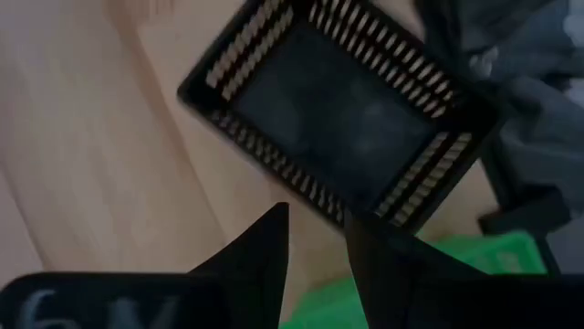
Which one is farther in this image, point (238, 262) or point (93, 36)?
point (93, 36)

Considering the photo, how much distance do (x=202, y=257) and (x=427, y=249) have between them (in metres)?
0.20

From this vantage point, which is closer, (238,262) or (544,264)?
(238,262)

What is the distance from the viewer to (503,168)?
0.23 metres

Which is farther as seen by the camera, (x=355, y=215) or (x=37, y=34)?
(x=37, y=34)

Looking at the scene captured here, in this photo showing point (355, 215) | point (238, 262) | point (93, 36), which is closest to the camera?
point (238, 262)

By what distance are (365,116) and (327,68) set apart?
0.05 metres

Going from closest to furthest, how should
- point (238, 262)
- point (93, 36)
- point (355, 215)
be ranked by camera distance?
point (238, 262) → point (355, 215) → point (93, 36)

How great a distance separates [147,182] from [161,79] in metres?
0.08

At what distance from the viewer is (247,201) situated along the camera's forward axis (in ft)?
0.74

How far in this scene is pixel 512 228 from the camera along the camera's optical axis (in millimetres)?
223

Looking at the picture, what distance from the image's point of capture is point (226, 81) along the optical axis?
0.670 feet

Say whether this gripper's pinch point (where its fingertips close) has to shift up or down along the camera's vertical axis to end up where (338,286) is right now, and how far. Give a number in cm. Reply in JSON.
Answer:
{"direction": "down", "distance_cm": 7.1}

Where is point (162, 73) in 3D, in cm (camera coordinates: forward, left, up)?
(22.1, 9.9, 7.1)

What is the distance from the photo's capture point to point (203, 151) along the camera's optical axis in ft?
0.73

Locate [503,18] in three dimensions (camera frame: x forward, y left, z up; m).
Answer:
(0.220, -0.157, 0.112)

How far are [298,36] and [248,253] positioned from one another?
193 mm

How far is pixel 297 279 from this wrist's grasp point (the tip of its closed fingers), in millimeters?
137

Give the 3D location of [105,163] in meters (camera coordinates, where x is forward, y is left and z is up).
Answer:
(0.224, 0.144, 0.004)

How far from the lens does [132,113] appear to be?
0.730 ft

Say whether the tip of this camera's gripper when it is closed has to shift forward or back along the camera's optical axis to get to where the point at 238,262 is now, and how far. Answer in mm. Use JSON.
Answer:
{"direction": "back", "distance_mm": 47}

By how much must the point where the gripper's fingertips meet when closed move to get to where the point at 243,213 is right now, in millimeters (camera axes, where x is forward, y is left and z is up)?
(117, 49, -15)

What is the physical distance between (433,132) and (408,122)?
0.82 inches

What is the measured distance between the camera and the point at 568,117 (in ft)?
0.72

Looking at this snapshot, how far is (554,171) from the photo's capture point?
0.22 metres

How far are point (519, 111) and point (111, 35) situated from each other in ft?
1.03

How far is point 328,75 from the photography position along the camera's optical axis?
0.724 feet
